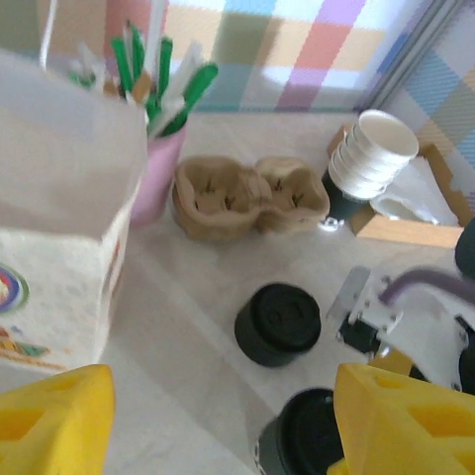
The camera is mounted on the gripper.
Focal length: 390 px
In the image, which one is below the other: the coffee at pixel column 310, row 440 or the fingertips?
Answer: the coffee at pixel column 310, row 440
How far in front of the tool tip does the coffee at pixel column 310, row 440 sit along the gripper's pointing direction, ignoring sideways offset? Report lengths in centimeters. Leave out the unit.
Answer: 13.7
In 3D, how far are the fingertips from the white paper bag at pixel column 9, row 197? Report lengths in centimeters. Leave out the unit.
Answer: 34.1
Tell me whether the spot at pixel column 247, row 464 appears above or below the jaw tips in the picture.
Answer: below
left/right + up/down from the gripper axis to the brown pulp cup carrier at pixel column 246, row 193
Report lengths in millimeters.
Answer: right by 35 and down by 100
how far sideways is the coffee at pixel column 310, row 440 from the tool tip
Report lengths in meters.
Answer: right by 0.070
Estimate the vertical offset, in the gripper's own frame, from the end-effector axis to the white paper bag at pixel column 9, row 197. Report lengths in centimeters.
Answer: down by 5.1
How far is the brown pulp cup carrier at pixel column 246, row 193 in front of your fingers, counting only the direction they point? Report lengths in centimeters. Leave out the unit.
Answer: 42.2
